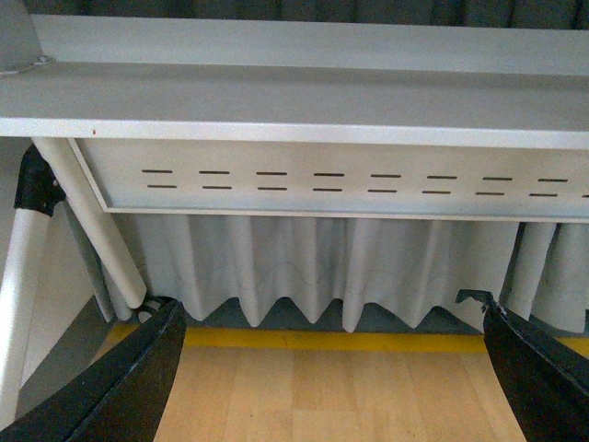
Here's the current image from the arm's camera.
Input: How long would a straight line from pixel (112,399) to pixel (23,273) be (inches)? Use a full sentence.
Output: The segment joining pixel (112,399) and pixel (23,273) has a length of 21.6 in.
Input: I want to know how far pixel (220,272) is from the camera. In inches, please. Use a full sentence.
Output: From the lens, pixel (220,272) is about 32.1 in away.
Input: Depth estimate for pixel (442,393), please. In inches, please. Use a full sentence.
Output: The distance from the camera to pixel (442,393) is 28.7 in.
